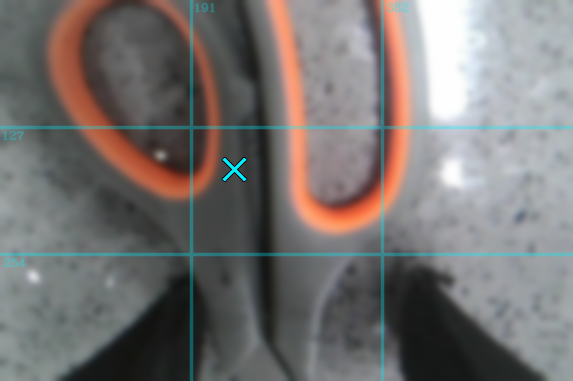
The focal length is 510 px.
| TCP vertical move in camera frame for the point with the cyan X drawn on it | up |
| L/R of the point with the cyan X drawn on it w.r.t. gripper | left |
